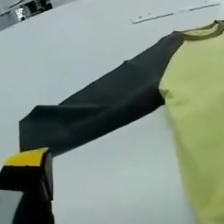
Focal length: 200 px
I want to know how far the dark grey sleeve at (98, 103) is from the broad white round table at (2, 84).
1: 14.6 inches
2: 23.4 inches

1

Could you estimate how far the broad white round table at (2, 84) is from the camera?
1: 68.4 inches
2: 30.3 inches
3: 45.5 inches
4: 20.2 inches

4

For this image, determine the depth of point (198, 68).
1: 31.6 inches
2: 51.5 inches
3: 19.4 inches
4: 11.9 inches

4

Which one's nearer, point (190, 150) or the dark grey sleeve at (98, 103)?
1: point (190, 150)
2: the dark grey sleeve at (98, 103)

1

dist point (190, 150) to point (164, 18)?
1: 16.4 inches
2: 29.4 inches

1

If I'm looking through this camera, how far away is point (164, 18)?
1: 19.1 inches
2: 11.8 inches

1

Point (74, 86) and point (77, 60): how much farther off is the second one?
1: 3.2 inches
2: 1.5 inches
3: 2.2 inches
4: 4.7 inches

1

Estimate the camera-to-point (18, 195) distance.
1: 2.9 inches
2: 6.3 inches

1

